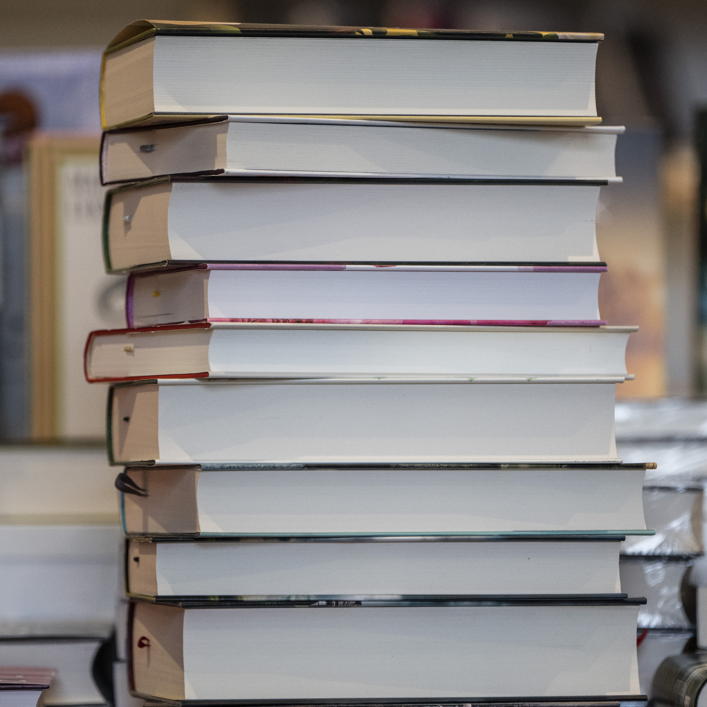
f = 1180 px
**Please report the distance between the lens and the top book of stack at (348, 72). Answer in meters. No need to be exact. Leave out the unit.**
0.38

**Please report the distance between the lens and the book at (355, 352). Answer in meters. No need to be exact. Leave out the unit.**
0.38

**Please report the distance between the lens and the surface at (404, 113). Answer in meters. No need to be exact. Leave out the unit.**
0.38

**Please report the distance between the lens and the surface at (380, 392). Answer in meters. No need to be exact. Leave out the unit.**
0.38

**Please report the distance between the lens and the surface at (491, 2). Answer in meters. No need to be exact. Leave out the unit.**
0.54

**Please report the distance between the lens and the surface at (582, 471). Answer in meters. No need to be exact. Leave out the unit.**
0.38

